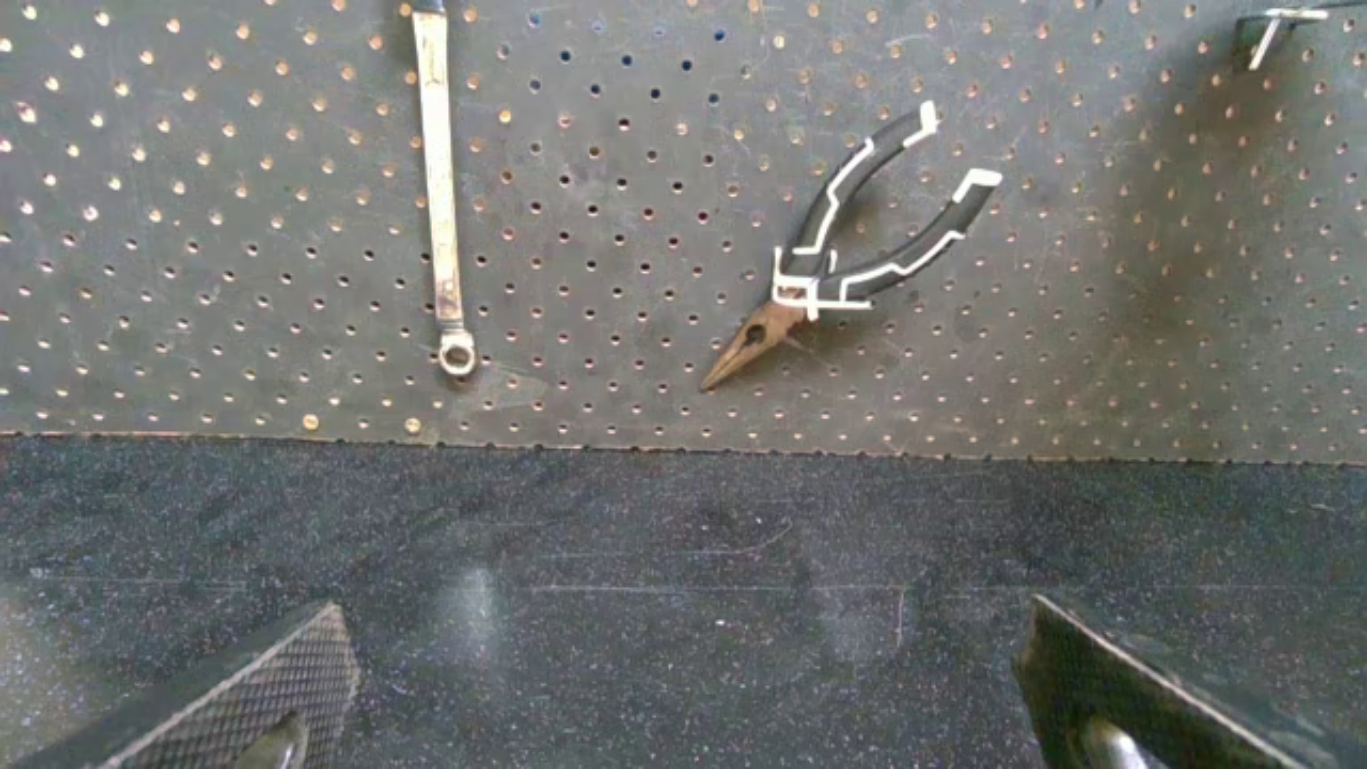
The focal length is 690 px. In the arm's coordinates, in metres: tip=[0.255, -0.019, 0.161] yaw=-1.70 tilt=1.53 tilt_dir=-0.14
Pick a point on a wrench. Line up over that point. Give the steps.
Wrench: pixel (443, 180)
Spot straight below the gripper: below the image
Error right in the image ≈ -0.114 m
Error up in the image ≈ 0.236 m
Image right, in the arm's axes = (cos(yaw), sin(yaw)) = (cos(-1.70), sin(-1.70)) = (-0.129, -0.992)
Image up, in the arm's axes = (-sin(yaw), cos(yaw)) = (0.992, -0.129)
Move = error right × image right + error up × image up = -0.114 × (-0.129, -0.992) + 0.236 × (0.992, -0.129) = (0.249, 0.083) m
Goal = tip + move = (0.255, -0.019) + (0.249, 0.083) = (0.504, 0.064) m
Distance to move = √(0.249² + 0.083²) = 0.262 m
Lined up to begin with (within 0.02 m)? 0.262 ≥ 0.02, so no
